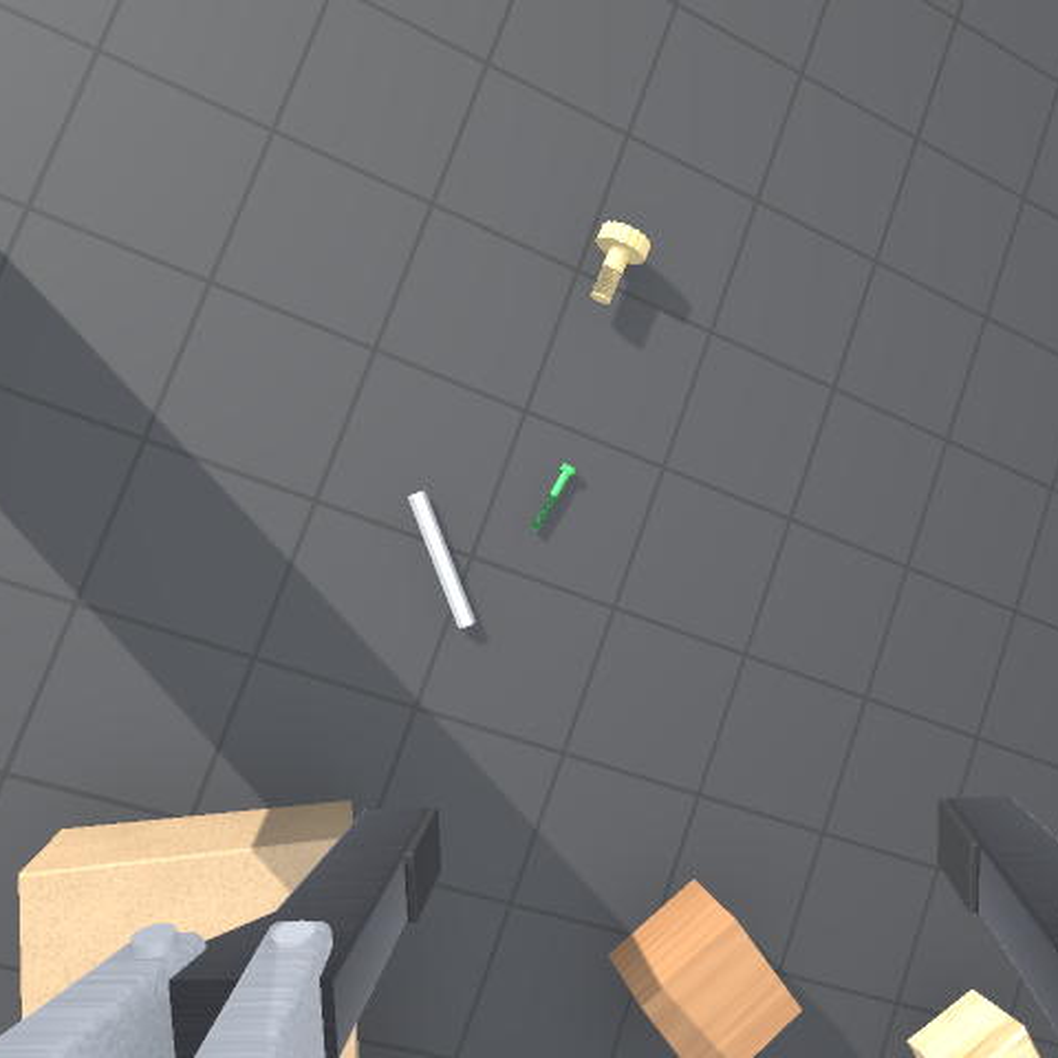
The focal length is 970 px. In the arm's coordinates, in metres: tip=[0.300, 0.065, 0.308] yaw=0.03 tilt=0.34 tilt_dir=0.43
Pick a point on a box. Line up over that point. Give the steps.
Box: pixel (162, 884)
Spot straight below the gripper: (484, 660)
Error right in the picture ≈ -0.099 m
Error up in the picture ≈ -0.053 m
Picture right, in the arm's axes = (cos(yaw), sin(yaw)) = (cos(0.03), sin(0.03)) = (1.000, 0.030)
Picture up, in the arm's axes = (-sin(yaw), cos(yaw)) = (-0.030, 1.000)
Move = error right × picture right + error up × picture up = -0.099 × (1.000, 0.030) + (-0.053) × (-0.030, 1.000) = (-0.097, -0.056) m
Target = tip + move = (0.300, 0.065) + (-0.097, -0.056) = (0.203, 0.009) m
Distance to move = √((-0.097)² + (-0.056)²) = 0.112 m
Lined up to begin with (within 0.02 m)? 0.112 ≥ 0.02, so no
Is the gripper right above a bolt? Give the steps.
Bolt: pixel (554, 494)
Spot straight below the gripper: (484, 660)
Error right in the picture ≈ 0.026 m
Error up in the picture ≈ 0.059 m
Picture right, in the arm's axes = (cos(yaw), sin(yaw)) = (cos(0.03), sin(0.03)) = (1.000, 0.030)
Picture up, in the arm's axes = (-sin(yaw), cos(yaw)) = (-0.030, 1.000)
Move = error right × picture right + error up × picture up = 0.026 × (1.000, 0.030) + 0.059 × (-0.030, 1.000) = (0.024, 0.060) m
Target = tip + move = (0.300, 0.065) + (0.024, 0.060) = (0.324, 0.125) m
Distance to move = √(0.024² + 0.060²) = 0.065 m
Lined up (within 0.02 m)? 0.065 ≥ 0.02, so no
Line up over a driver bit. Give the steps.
Driver bit: pixel (441, 558)
Spot straight below the gripper: (484, 660)
Error right in the picture ≈ -0.015 m
Error up in the picture ≈ 0.037 m
Picture right, in the arm's axes = (cos(yaw), sin(yaw)) = (cos(0.03), sin(0.03)) = (1.000, 0.030)
Picture up, in the arm's axes = (-sin(yaw), cos(yaw)) = (-0.030, 1.000)
Move = error right × picture right + error up × picture up = -0.015 × (1.000, 0.030) + 0.037 × (-0.030, 1.000) = (-0.016, 0.037) m
Target = tip + move = (0.300, 0.065) + (-0.016, 0.037) = (0.284, 0.102) m
Distance to move = √((-0.016)² + 0.037²) = 0.040 m
Lined up to begin with (within 0.02 m)? 0.040 ≥ 0.02, so no
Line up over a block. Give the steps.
Block: pixel (704, 979)
Spot straight below the gripper: (484, 660)
Error right in the picture ≈ 0.067 m
Error up in the picture ≈ -0.107 m
Picture right, in the arm's axes = (cos(yaw), sin(yaw)) = (cos(0.03), sin(0.03)) = (1.000, 0.030)
Picture up, in the arm's axes = (-sin(yaw), cos(yaw)) = (-0.030, 1.000)
Move = error right × picture right + error up × picture up = 0.067 × (1.000, 0.030) + (-0.107) × (-0.030, 1.000) = (0.070, -0.105) m
Target = tip + move = (0.300, 0.065) + (0.070, -0.105) = (0.370, -0.040) m
Distance to move = √(0.070² + (-0.105)²) = 0.126 m
Lined up to begin with (within 0.02 m)? 0.126 ≥ 0.02, so no
